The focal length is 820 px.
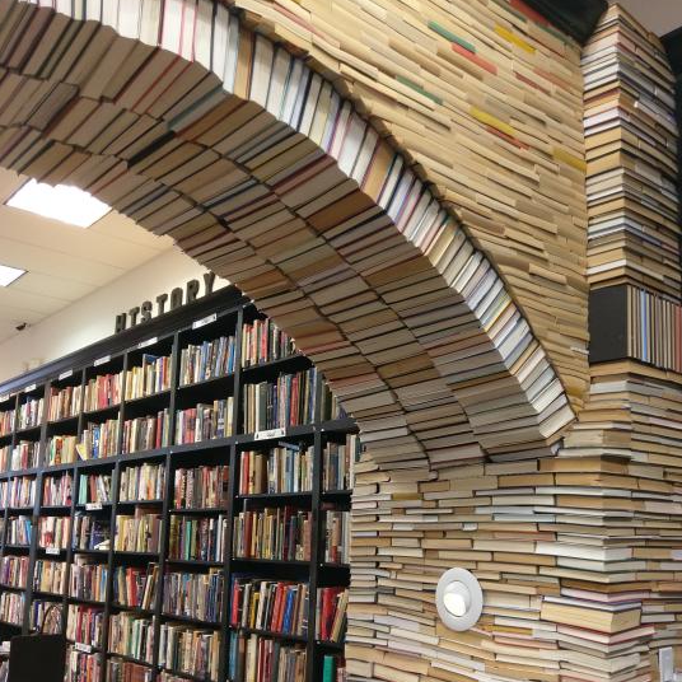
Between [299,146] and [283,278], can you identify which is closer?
[299,146]

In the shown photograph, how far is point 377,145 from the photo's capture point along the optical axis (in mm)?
1856

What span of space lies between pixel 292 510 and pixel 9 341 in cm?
591

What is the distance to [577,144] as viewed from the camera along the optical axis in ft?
7.95

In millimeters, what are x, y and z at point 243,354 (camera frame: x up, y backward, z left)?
(-69, -4250, 502)

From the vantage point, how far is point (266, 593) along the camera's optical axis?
152 inches

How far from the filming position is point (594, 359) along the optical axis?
2.30 m

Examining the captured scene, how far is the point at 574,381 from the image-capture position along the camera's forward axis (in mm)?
2230

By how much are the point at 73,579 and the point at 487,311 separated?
4.74 metres

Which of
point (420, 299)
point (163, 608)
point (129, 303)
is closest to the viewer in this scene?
point (420, 299)

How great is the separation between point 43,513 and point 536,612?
5.58m

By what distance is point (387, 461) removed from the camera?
2.53 meters

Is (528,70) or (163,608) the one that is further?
(163,608)

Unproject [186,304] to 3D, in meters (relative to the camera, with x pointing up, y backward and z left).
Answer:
(0.21, -4.77, 0.89)

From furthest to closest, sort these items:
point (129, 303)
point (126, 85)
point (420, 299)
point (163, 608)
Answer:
point (129, 303) > point (163, 608) > point (420, 299) > point (126, 85)

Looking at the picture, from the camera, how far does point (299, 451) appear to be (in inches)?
152

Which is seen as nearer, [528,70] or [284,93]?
[284,93]

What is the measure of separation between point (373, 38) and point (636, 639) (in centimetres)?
161

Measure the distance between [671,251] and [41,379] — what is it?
581cm

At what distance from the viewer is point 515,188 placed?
2187 millimetres

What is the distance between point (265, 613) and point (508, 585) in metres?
1.94

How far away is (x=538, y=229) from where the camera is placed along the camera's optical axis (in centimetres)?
224

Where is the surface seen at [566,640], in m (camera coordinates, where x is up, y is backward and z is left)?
(-0.75, -2.06, -0.56)
